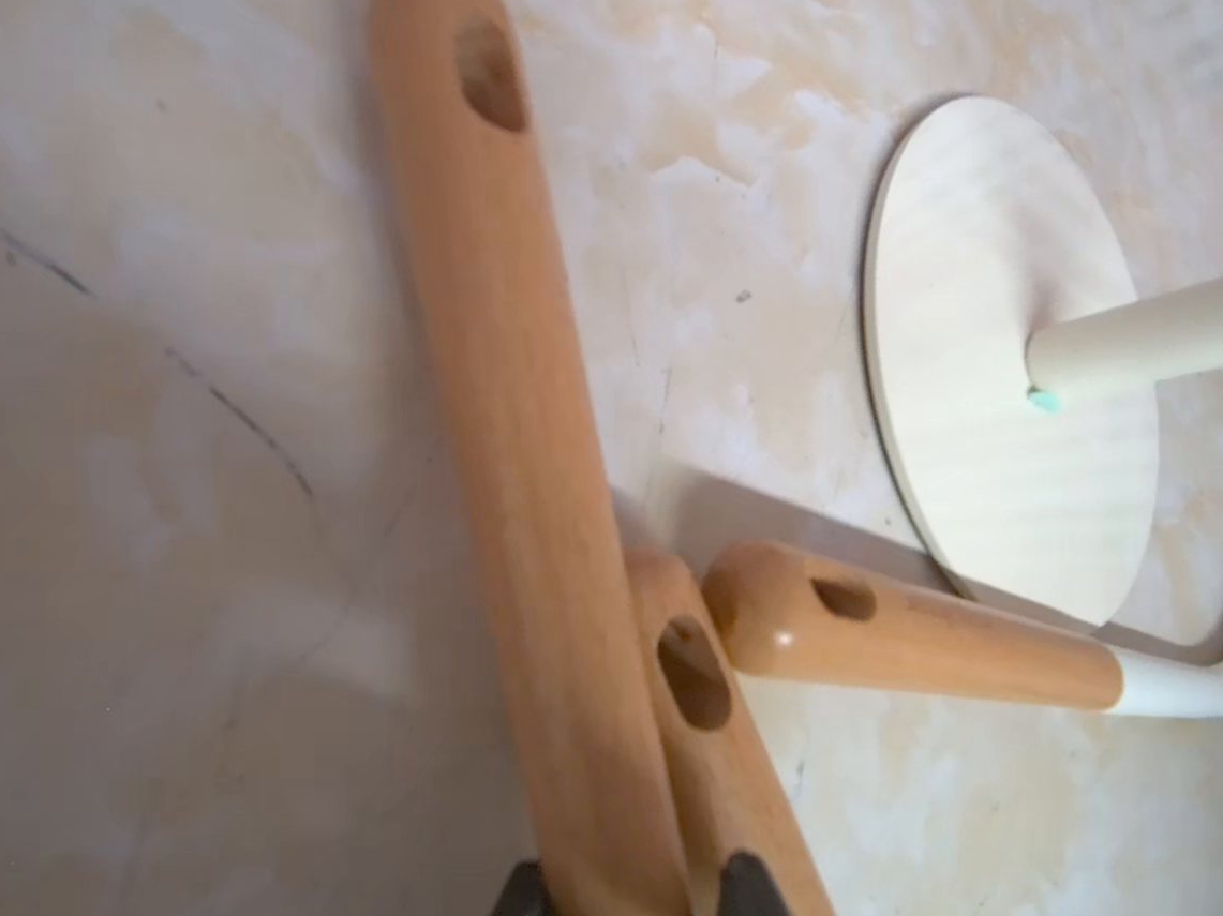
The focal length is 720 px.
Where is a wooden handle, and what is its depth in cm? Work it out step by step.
Location: (505, 461)
Endpoints: (461, 483), (600, 454)
Apparent size = √((600 - 461)² + (483 - 454)²) = 142 px
Physical size ≈ 1.8 cm
Distance = focal length · physical size / apparent size = 720 · 1.8 / 142 = 9.1 cm
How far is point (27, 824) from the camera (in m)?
0.08
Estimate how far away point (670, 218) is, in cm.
13.9
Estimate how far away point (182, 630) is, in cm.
8.9
